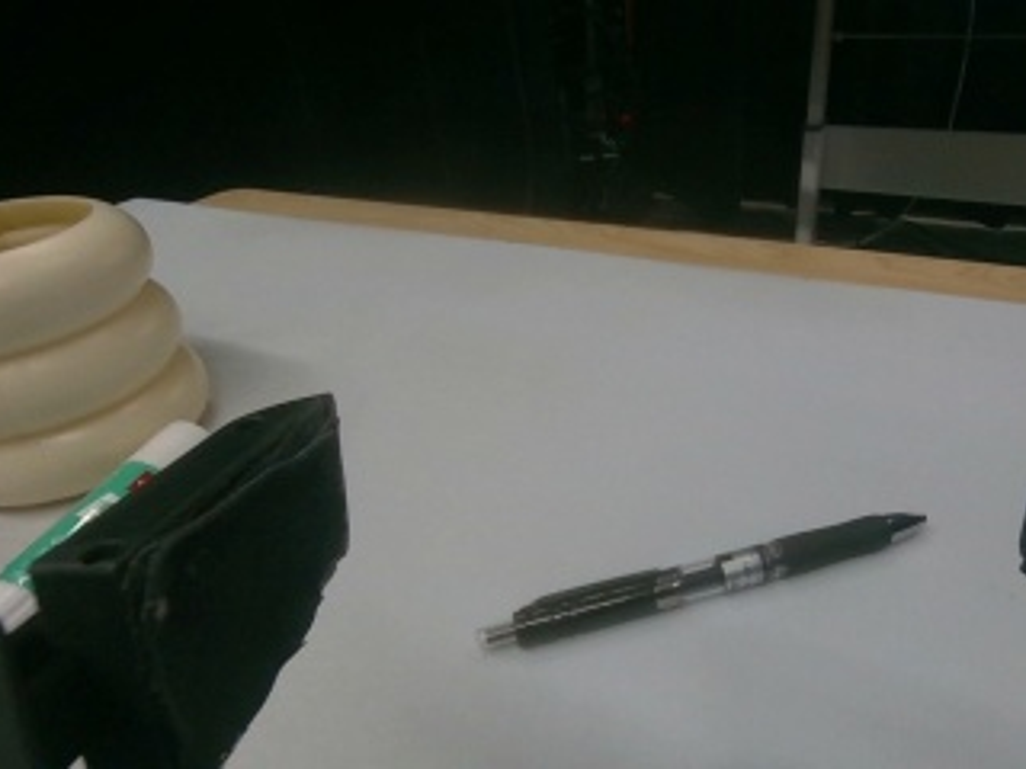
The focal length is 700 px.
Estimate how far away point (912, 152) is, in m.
1.546
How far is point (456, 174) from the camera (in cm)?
160.0
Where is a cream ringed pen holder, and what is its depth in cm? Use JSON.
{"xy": [65, 366], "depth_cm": 25.2}
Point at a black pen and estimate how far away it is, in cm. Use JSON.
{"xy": [620, 600], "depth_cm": 21.0}
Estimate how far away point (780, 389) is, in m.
0.311
